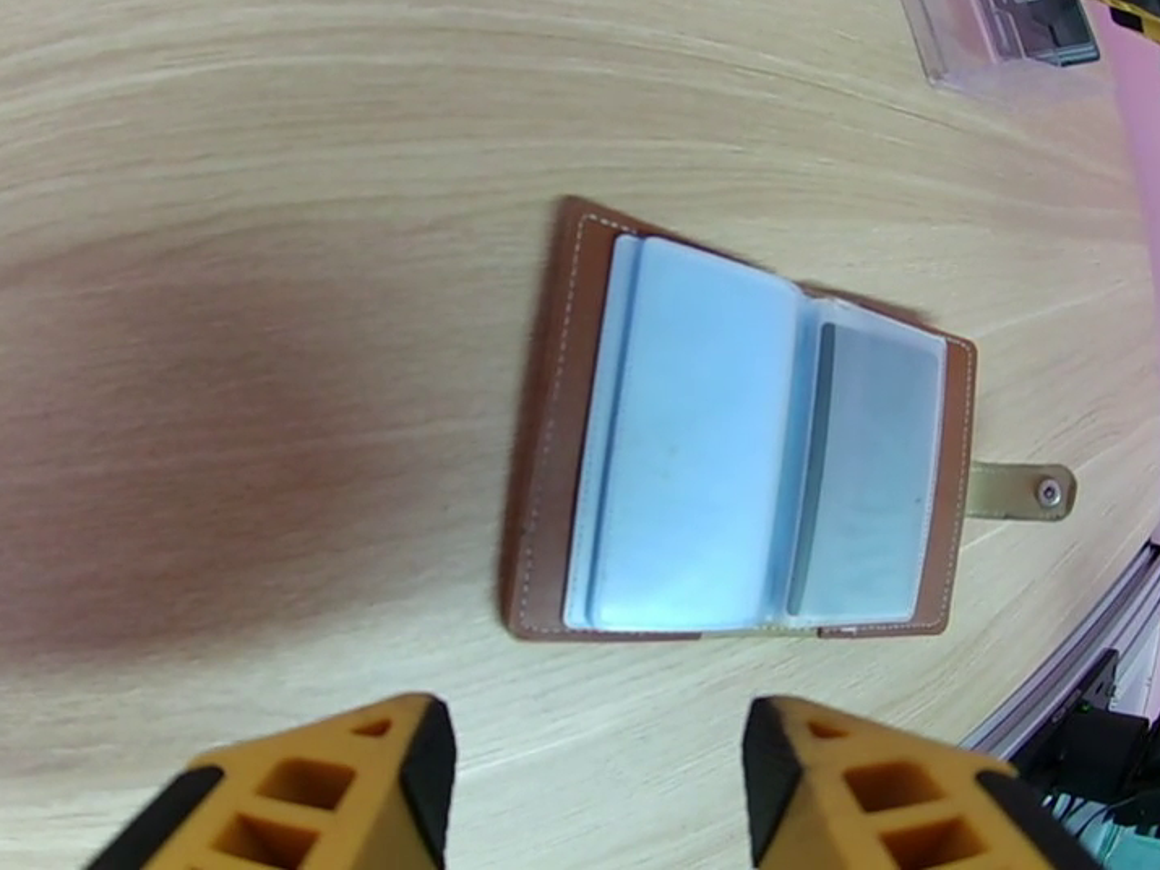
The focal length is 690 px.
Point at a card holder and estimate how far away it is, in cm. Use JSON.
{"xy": [654, 525], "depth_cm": 16.0}
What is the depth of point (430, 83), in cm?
15.0
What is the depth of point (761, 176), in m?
0.196
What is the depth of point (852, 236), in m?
0.214
